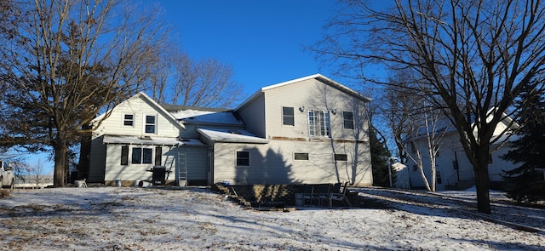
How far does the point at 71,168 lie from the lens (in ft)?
90.7

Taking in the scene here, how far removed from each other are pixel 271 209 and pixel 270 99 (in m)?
10.0

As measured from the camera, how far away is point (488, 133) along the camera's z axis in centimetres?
1262

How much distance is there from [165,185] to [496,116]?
15187 millimetres

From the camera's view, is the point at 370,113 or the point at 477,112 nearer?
the point at 477,112

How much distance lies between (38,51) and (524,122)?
70.8ft

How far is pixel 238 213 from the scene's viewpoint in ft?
34.2

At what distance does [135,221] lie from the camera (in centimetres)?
870

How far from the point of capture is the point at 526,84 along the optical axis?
1322 cm

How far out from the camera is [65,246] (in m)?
6.40

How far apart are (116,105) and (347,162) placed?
1353 centimetres

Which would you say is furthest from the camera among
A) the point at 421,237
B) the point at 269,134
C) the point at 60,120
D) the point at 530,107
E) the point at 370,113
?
the point at 370,113

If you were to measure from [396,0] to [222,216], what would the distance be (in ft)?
30.1

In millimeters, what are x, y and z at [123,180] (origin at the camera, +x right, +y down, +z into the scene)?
(-7698, 2868, 18625)

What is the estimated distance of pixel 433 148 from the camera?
2317cm

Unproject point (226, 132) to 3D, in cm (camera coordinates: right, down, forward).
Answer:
(-280, 41, 2170)

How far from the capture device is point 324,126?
21844mm

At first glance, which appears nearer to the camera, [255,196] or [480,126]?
[480,126]

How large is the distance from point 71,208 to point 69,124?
8.49 m

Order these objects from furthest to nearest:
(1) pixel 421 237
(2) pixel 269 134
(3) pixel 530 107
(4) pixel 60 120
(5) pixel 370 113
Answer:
(5) pixel 370 113 → (2) pixel 269 134 → (4) pixel 60 120 → (3) pixel 530 107 → (1) pixel 421 237

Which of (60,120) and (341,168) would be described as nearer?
(60,120)

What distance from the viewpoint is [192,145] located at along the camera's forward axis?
20.1 metres

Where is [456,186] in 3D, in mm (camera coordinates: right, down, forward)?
(13814, 4594, 26938)
